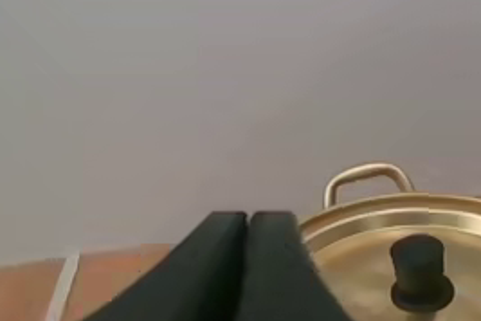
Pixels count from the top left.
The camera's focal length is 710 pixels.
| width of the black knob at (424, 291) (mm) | 21 |
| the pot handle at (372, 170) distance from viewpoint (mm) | 402 |
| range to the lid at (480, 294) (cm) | 30.9 |
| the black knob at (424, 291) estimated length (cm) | 3.2 |
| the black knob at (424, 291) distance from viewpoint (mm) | 299 |
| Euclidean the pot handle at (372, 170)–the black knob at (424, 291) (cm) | 11.0 |
